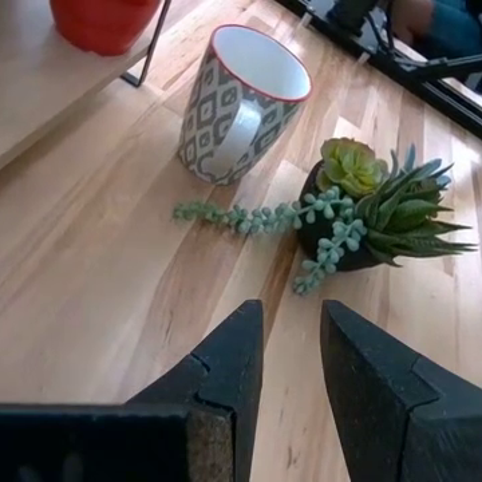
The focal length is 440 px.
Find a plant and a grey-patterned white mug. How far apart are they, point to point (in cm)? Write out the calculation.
Plant: pixel (354, 172), depth ≈ 34.3 cm
Grey-patterned white mug: pixel (273, 75), depth ≈ 35.2 cm
Offset across the image ≈ 10.2 cm
Depth offset = 35.2 − 34.3 = 0.9 cm
Distance = √(offset across the image² + depth offset²) = √(10.2² + 0.9²) = 10.2 cm
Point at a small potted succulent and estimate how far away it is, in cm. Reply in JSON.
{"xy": [366, 209], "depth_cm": 32.0}
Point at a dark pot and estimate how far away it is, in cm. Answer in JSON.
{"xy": [356, 260], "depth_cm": 33.6}
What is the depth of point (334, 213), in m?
0.332
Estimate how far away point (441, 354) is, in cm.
38.4
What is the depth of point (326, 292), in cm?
36.4
